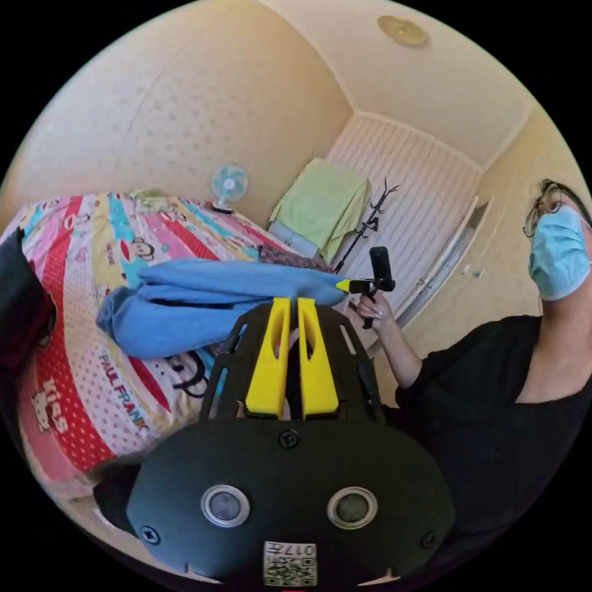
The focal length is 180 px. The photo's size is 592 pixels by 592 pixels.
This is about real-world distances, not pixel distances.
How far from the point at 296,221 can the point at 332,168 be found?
82.1 centimetres

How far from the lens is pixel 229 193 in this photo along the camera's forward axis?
127.5cm

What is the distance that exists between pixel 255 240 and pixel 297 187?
1358 mm

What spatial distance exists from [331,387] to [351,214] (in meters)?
2.18

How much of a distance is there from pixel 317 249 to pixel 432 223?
4.788 feet

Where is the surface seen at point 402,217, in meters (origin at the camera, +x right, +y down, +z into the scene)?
(1.277, -0.953, 1.786)

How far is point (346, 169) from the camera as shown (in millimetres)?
1756

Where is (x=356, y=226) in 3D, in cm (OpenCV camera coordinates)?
(74.8, -86.2, 201.7)

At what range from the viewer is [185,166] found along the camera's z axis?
3.391ft

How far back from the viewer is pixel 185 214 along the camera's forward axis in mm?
980

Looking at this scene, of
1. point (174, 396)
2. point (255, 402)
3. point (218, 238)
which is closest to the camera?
point (255, 402)

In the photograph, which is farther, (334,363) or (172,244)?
(172,244)

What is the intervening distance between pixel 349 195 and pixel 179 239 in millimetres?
1815

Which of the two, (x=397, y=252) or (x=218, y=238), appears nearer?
(x=218, y=238)

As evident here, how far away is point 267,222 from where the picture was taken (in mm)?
2209

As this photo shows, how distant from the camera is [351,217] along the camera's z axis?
6.299ft

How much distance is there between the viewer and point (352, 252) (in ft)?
7.11

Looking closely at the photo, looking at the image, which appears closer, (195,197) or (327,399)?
(327,399)

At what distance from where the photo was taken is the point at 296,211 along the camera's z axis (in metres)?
2.05

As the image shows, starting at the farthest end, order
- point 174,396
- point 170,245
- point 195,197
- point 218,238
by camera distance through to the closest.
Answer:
point 195,197 > point 218,238 > point 170,245 > point 174,396

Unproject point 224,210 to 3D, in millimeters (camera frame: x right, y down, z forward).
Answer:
(-613, -734, 1351)

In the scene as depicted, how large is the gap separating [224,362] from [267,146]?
207.3cm

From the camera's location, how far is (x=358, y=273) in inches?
87.18
